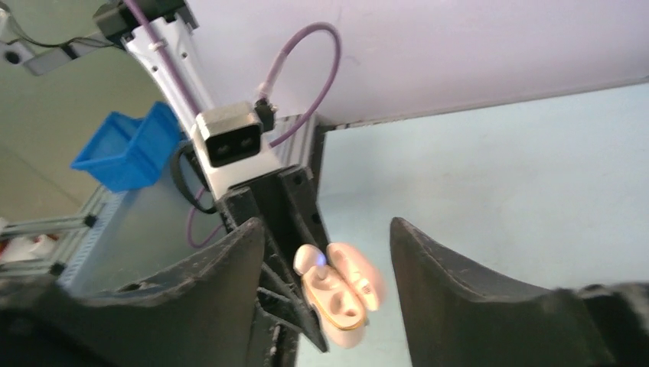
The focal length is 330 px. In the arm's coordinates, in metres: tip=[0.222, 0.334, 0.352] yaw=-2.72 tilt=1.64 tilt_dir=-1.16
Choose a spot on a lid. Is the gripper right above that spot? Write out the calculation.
Lid: pixel (361, 274)
Going straight down, the gripper lands at: (351, 287)
Error right in the image ≈ 0.008 m
Error up in the image ≈ 0.003 m
Image right, in the arm's axes = (cos(yaw), sin(yaw)) = (cos(-2.72), sin(-2.72)) = (-0.912, -0.409)
Image up, in the arm's axes = (-sin(yaw), cos(yaw)) = (0.409, -0.912)
Move = error right × image right + error up × image up = 0.008 × (-0.912, -0.409) + 0.003 × (0.409, -0.912) = (-0.006, -0.006) m
Goal = tip + move = (0.222, 0.334) + (-0.006, -0.006) = (0.216, 0.328) m
Length of the move = √((-0.006)² + (-0.006)²) = 0.008 m
Lined up (within 0.02 m)? 0.008 < 0.02, so yes
